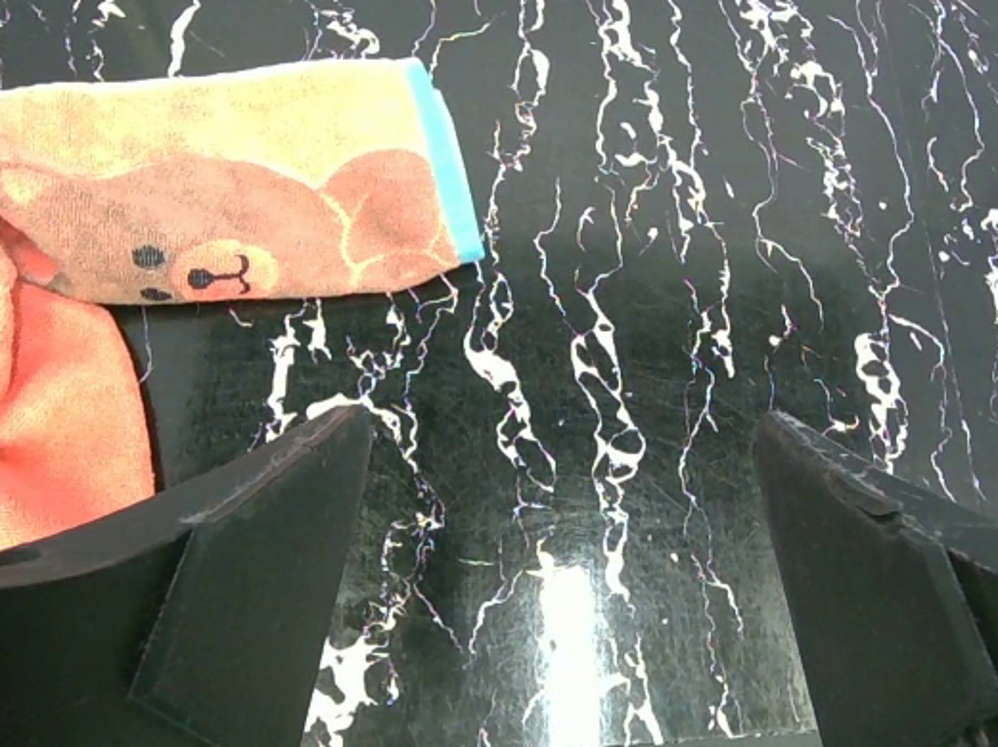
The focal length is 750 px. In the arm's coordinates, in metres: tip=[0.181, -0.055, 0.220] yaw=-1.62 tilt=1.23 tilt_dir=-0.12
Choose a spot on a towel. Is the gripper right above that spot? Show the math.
Towel: at (297, 179)
Spot straight below the gripper: (472, 538)
Error right in the picture: about -0.098 m
Error up in the picture: about 0.170 m
Picture right, in the arm's axes = (cos(yaw), sin(yaw)) = (cos(-1.62), sin(-1.62)) = (-0.049, -0.999)
Picture up, in the arm's axes = (-sin(yaw), cos(yaw)) = (0.999, -0.049)
Move = error right * picture right + error up * picture up = -0.098 * (-0.049, -0.999) + 0.170 * (0.999, -0.049) = (0.175, 0.090) m
Goal = tip + move = (0.181, -0.055) + (0.175, 0.090) = (0.356, 0.035) m
Distance to move = sqrt(0.175^2 + 0.090^2) = 0.197 m
Lined up (within 0.02 m)? 0.197 >= 0.02, so no
